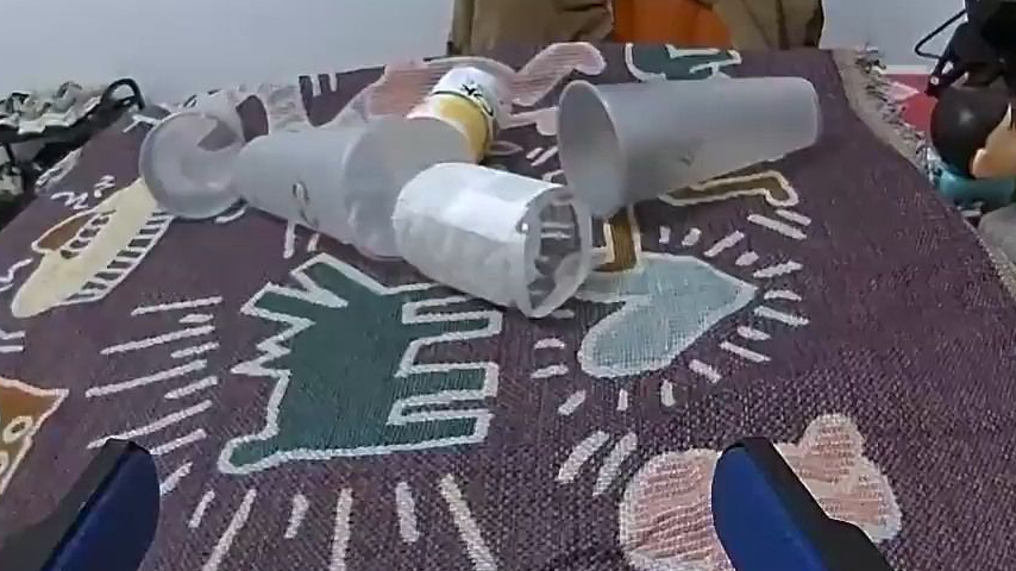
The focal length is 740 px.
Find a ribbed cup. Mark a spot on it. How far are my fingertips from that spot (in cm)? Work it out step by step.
Where the fingertips would meet: at (438, 446), depth ≈ 12.9 cm
Ribbed cup: at (488, 236), depth ≈ 36.5 cm
Ahead = object depth - fingertip depth = 36.5 - 12.9 = 23.6 cm
Right of the fingertips ≈ 2.7 cm
Down from the fingertips ≈ -4.0 cm
Total distance = √(ahead² + right² + down²) = √(23.6² + 2.7² + (-4.0)²) = 24.1 cm
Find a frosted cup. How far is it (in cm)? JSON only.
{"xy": [690, 135], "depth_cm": 43.0}
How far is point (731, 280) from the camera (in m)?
0.380
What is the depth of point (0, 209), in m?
2.129
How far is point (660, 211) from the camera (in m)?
0.453
